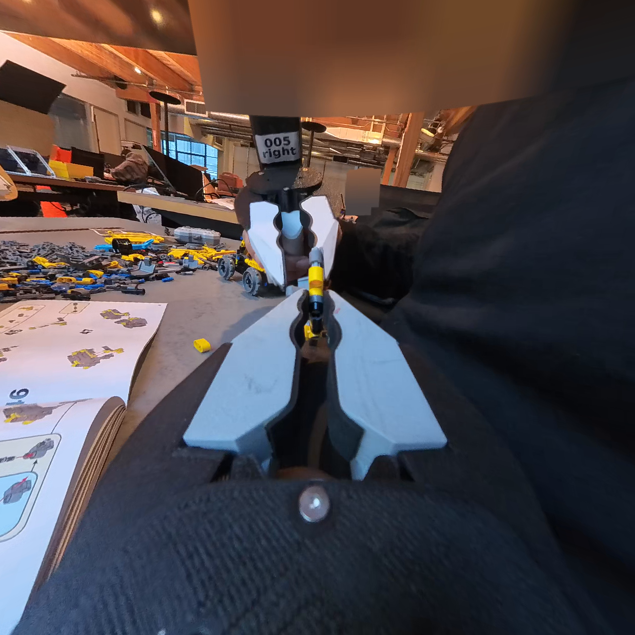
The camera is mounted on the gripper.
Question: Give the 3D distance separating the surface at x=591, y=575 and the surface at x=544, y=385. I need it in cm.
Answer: 6.4 centimetres

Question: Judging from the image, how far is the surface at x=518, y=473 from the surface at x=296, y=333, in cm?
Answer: 7.4 centimetres

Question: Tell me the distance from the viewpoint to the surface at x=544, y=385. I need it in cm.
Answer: 11.7 centimetres

